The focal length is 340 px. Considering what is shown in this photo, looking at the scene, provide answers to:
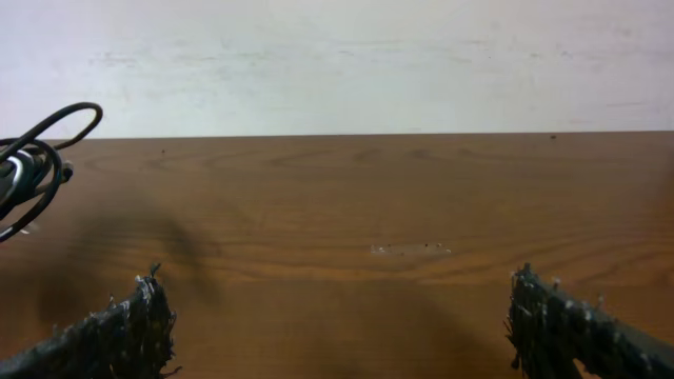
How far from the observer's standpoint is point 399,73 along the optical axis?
1.818ft

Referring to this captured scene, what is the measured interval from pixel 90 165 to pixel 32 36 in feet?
0.76

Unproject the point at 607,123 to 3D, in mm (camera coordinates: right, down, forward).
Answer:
(469, -110, 581)

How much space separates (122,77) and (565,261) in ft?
2.25

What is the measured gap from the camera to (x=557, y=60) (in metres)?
0.54

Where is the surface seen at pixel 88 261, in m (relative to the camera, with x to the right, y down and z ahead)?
(-0.258, 0.078, 0.357)

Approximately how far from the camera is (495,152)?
0.53 metres

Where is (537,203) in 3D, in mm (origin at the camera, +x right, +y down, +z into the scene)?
(243, 19, 405)

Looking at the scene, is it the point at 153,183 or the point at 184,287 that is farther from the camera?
the point at 153,183

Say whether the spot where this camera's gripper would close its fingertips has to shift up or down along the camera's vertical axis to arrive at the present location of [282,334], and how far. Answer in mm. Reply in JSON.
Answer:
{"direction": "down", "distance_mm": 83}

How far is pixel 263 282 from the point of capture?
32.2cm

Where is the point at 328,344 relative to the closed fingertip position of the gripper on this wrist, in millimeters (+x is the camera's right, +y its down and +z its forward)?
(-4, 87, 170)

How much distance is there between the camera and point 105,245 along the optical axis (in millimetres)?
379

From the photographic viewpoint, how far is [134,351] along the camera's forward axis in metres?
0.08

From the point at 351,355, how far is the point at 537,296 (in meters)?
0.20

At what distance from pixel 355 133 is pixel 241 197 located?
25.1 centimetres

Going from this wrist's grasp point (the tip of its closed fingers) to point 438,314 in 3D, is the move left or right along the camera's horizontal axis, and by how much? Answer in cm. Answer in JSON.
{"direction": "right", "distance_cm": 8.7}

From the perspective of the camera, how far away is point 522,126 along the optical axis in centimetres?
58.9

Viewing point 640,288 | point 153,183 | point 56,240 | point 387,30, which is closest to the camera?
point 640,288

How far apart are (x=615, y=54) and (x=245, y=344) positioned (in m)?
0.66

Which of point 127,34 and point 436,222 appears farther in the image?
point 127,34

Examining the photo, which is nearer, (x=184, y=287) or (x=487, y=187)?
(x=184, y=287)

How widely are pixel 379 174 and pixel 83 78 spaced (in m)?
0.53

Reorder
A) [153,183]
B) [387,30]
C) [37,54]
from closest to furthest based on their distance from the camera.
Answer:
[153,183] → [387,30] → [37,54]

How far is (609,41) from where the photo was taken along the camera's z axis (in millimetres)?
521

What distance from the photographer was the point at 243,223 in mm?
401

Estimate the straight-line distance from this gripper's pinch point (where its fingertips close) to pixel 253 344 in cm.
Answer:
20.4
